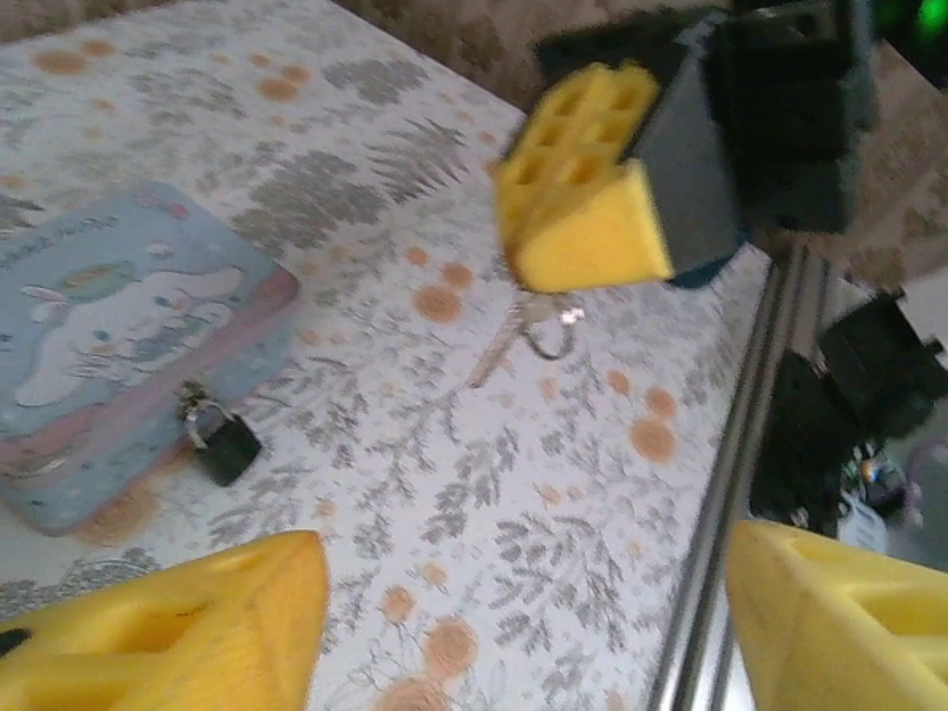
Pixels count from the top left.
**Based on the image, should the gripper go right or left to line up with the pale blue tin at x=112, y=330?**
left

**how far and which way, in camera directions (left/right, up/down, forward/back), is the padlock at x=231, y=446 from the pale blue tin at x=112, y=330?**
right by 1.9 in, down by 2.6 in and forward by 1.3 in

